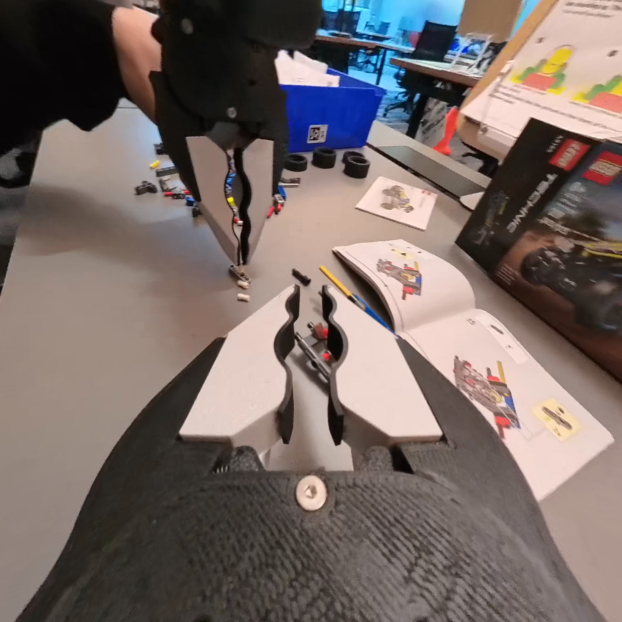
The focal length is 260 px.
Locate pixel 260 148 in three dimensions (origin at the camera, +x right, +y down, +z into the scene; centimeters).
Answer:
(-3.9, -12.4, 20.0)

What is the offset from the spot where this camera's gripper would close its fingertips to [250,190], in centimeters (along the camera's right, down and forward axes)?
(-4.9, -8.2, 5.7)

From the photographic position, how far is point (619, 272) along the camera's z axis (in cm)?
21.1

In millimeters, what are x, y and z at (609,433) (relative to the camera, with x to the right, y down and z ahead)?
(222, 91, 194)

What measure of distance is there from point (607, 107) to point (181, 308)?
0.479 m

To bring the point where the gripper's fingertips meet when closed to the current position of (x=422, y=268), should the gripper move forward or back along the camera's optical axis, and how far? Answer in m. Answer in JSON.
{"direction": "forward", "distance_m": 0.119}

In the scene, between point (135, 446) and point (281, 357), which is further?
point (281, 357)

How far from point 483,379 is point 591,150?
20.4cm

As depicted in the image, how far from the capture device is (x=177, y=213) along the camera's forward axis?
0.317 meters

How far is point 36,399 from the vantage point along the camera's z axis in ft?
0.532

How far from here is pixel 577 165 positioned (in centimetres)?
21.9

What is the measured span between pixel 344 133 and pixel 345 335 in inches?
22.60

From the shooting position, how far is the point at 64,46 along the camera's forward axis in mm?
178

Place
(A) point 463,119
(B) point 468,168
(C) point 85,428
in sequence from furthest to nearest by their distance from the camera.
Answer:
(B) point 468,168 → (A) point 463,119 → (C) point 85,428

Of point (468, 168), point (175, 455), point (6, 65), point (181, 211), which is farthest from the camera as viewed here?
point (468, 168)

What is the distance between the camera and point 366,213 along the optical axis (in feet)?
1.249

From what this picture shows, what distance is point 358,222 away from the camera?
358 millimetres

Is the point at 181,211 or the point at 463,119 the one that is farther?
the point at 463,119

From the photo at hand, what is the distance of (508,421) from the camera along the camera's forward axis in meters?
0.190

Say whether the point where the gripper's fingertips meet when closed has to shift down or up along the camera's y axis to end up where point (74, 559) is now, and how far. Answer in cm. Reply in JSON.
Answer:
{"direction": "down", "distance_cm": 5.7}

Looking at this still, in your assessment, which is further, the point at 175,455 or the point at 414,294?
the point at 414,294

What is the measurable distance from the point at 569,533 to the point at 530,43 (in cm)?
52.0

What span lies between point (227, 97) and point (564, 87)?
0.394m

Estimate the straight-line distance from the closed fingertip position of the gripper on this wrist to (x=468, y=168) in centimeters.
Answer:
61.5

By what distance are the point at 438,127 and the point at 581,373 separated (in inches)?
113.74

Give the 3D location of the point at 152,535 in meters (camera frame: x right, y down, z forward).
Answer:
(-0.027, 0.038, 0.044)

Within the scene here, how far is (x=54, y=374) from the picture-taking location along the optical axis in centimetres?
17.4
